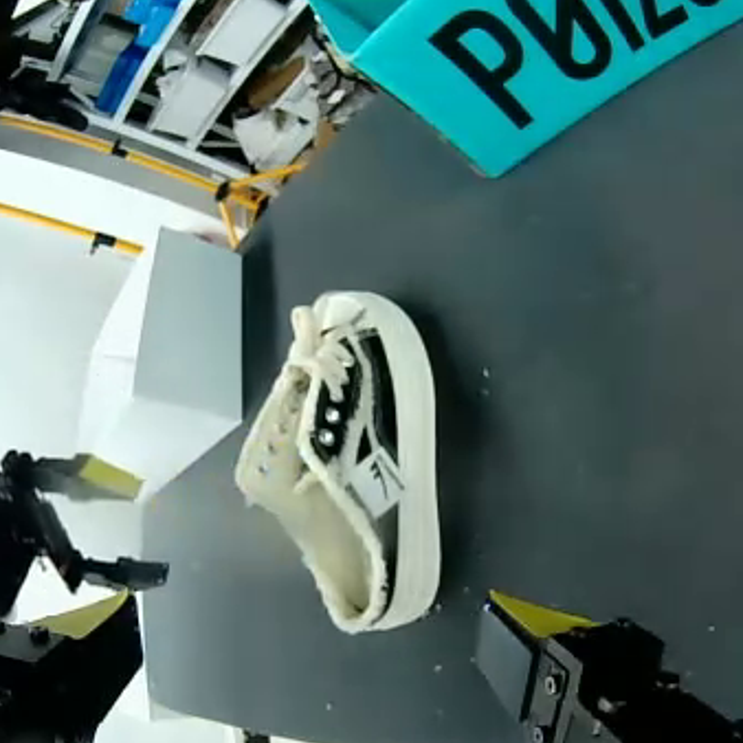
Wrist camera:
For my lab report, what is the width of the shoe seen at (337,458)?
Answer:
0.141 m
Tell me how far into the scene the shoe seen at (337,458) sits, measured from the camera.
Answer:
0.284 m
